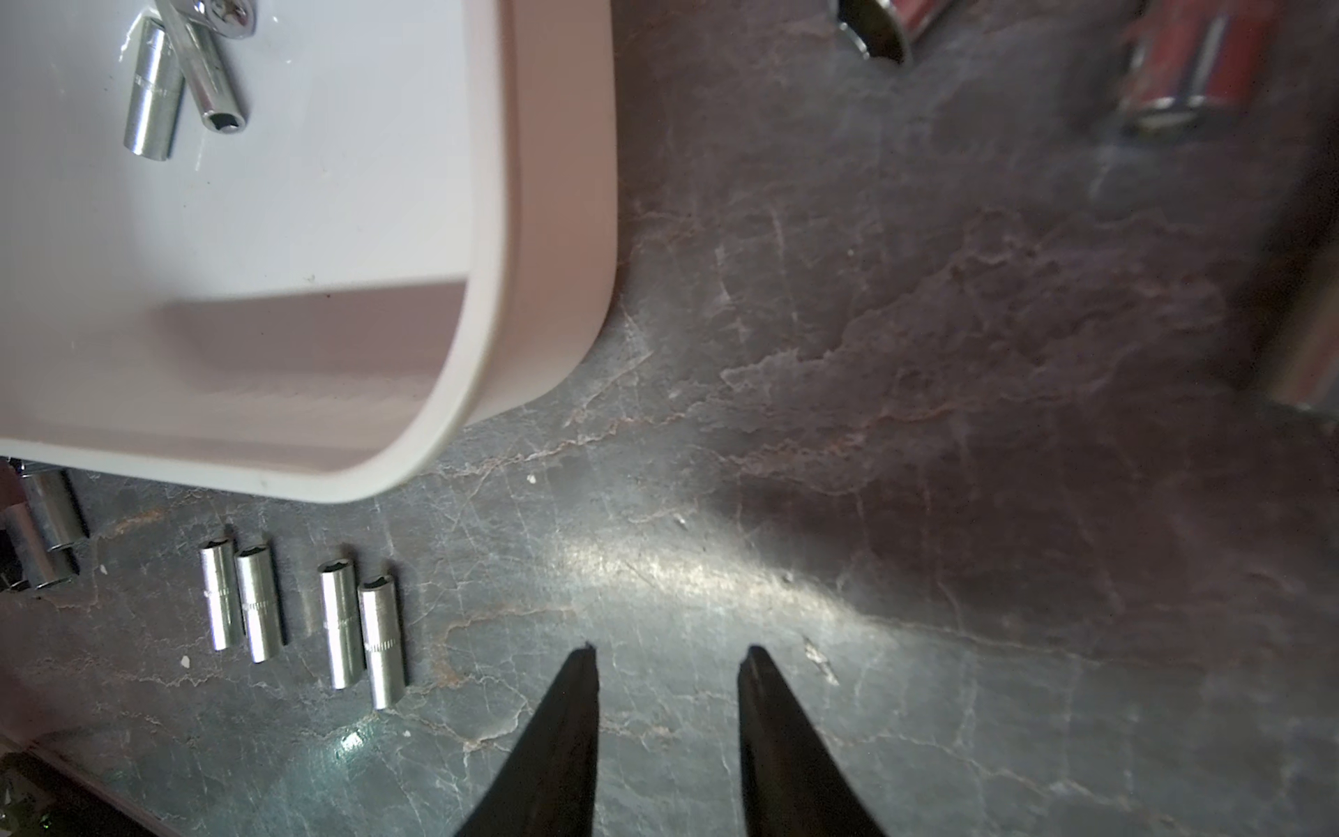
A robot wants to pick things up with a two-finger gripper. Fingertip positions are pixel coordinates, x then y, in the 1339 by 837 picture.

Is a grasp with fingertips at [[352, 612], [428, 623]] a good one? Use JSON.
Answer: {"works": false, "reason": "blocked"}

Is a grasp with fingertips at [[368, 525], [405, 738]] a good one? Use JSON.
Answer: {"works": true}

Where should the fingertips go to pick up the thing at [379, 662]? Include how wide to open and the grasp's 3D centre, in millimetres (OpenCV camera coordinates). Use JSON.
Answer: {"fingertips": [[389, 526], [393, 735]], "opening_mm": 87, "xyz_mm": [-105, 82, 184]}

